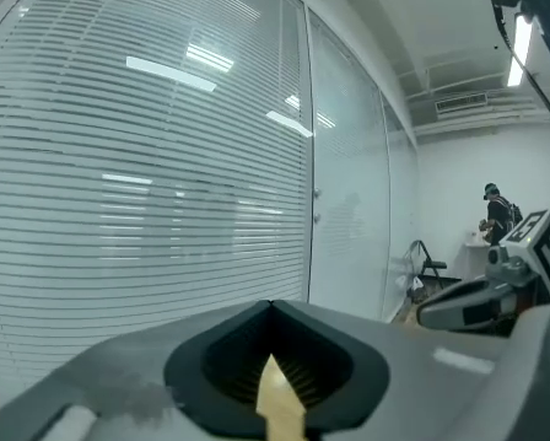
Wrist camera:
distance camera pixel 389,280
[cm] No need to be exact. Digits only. 160
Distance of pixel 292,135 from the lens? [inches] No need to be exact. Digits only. 26
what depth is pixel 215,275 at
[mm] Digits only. 510
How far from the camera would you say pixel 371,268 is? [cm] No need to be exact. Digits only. 124
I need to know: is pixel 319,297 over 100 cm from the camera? No.
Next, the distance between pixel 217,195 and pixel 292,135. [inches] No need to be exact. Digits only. 15
